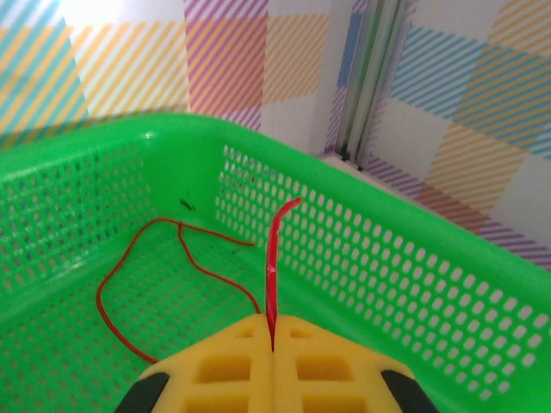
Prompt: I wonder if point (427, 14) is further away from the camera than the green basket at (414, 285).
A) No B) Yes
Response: B

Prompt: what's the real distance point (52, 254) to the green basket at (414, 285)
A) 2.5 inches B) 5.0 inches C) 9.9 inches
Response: C

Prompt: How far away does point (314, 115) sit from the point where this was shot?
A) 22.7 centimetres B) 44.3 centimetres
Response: B

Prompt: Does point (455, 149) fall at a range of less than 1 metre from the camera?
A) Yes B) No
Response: A

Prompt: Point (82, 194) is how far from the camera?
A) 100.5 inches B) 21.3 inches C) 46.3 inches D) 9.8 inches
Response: D

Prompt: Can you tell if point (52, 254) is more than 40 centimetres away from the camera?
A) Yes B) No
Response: B

